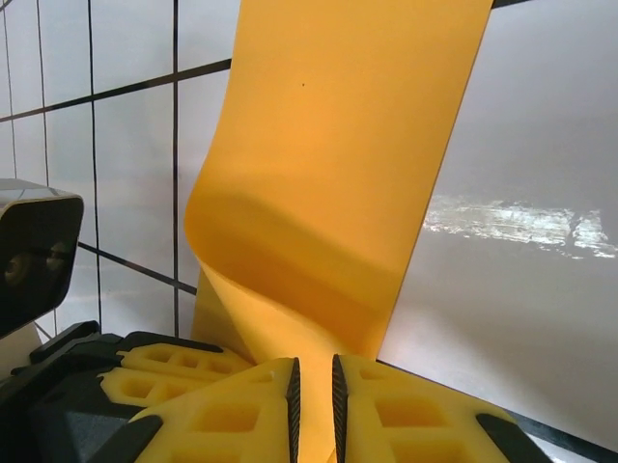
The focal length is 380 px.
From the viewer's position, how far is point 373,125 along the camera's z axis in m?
0.112

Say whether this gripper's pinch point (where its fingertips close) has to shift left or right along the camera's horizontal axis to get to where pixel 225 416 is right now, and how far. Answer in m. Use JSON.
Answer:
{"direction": "left", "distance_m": 0.018}

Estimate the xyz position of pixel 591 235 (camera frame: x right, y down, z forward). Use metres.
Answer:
(0.060, 0.000, 0.081)

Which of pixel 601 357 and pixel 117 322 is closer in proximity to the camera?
pixel 601 357

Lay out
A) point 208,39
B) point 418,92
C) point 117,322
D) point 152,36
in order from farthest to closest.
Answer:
point 117,322 > point 152,36 > point 208,39 > point 418,92

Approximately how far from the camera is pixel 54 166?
302 mm

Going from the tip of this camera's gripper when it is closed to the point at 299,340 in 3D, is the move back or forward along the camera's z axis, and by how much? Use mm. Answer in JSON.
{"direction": "forward", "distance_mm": 40}

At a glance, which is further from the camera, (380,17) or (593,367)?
(380,17)

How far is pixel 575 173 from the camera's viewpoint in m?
0.081

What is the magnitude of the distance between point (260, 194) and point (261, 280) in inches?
1.32

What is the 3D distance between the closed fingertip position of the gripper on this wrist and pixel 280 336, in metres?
0.049

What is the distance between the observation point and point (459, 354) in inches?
4.00

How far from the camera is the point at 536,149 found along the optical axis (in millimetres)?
86

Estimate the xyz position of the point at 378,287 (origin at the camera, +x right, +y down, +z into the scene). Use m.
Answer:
(0.021, 0.016, 0.116)

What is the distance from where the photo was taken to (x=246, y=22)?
0.470 ft

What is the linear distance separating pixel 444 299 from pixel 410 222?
0.023 meters

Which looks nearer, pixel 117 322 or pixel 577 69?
pixel 577 69

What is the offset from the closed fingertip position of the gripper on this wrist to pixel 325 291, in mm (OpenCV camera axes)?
(4, -15, 36)

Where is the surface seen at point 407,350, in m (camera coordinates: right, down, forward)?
(0.029, 0.034, 0.112)

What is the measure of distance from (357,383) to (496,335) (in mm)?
43

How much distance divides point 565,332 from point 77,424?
13.1cm

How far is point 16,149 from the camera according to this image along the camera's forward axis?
0.370 m

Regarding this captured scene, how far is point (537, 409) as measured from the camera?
9.0 centimetres

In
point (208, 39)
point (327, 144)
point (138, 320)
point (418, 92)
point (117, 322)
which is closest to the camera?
point (418, 92)

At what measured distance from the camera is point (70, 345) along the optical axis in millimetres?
157

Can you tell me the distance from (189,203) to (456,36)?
12.6 cm

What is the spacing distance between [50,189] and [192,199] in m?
0.056
